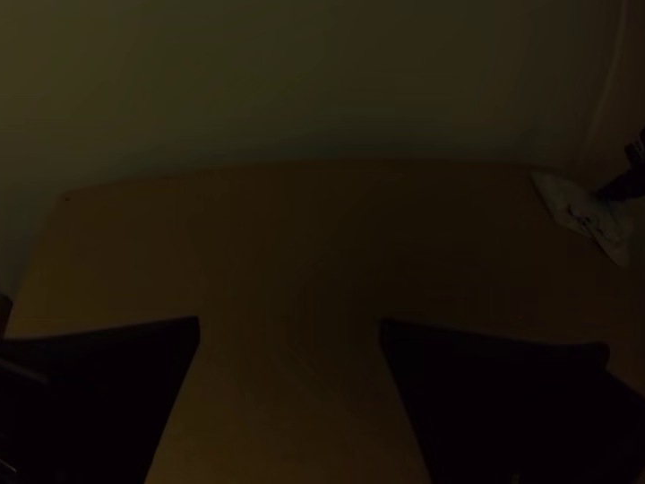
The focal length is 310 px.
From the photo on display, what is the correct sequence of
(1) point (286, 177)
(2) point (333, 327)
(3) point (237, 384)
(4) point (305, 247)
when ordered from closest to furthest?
(3) point (237, 384)
(2) point (333, 327)
(4) point (305, 247)
(1) point (286, 177)

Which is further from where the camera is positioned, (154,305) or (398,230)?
(398,230)

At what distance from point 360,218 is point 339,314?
16.6cm

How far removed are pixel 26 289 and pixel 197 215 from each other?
0.890 feet

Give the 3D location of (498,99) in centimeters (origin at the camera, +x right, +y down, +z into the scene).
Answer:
(40.4, -31.5, 56.1)

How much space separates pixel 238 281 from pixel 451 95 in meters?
0.525

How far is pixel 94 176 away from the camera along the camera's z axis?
1.385ft

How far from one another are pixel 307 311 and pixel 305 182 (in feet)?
0.788

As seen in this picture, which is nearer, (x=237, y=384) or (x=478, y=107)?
(x=237, y=384)

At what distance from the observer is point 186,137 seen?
0.444 metres

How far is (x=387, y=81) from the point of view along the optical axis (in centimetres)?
47.8

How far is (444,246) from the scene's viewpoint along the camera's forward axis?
1.344 ft

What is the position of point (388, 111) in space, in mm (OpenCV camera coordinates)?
(124, -236, 521)

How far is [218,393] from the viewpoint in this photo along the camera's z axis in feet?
0.767

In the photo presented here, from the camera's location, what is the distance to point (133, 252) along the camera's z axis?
0.336m

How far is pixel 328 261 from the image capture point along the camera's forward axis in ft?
1.199

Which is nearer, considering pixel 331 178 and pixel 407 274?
pixel 407 274

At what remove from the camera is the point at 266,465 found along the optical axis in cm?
19.3

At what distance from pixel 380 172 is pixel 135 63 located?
1.446 feet

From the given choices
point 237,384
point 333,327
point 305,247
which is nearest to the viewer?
point 237,384

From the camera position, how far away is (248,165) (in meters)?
0.509

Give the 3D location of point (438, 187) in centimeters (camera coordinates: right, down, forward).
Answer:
(21.2, -9.8, 53.0)

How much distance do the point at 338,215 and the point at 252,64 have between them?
0.260 m
